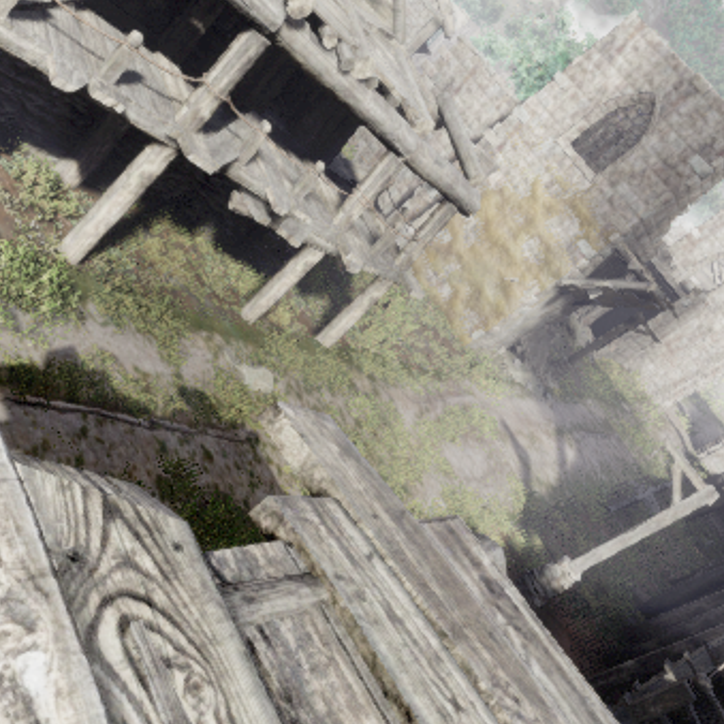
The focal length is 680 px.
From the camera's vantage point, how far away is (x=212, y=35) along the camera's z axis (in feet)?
37.1

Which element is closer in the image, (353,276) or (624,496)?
(353,276)

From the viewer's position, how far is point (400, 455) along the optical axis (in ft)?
51.5

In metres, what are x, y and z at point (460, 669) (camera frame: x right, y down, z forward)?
(0.35, 1.10, 2.64)

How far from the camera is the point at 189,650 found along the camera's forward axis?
178 cm

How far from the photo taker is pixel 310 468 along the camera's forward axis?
3156mm

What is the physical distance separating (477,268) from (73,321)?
17.3 metres

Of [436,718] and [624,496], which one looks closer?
[436,718]

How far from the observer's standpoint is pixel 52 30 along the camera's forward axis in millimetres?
8330

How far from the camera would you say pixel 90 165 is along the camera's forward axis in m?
11.7

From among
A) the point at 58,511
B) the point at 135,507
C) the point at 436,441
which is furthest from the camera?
the point at 436,441

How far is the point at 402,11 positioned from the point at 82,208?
7.19 metres

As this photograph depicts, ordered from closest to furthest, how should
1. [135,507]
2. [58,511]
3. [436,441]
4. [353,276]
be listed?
[58,511] → [135,507] → [436,441] → [353,276]

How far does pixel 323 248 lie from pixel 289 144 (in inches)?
99.0

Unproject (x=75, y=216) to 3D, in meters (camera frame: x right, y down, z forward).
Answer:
(-5.02, -2.58, 11.59)

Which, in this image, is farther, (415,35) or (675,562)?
(415,35)

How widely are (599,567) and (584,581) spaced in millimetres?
781

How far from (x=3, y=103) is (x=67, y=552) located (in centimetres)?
1114

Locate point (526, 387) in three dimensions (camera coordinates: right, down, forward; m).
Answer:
(6.38, 0.85, 27.17)

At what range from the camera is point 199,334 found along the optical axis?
40.0ft

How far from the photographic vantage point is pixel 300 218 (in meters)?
12.5

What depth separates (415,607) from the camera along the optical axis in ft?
9.04

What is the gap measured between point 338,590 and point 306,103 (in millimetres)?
14444
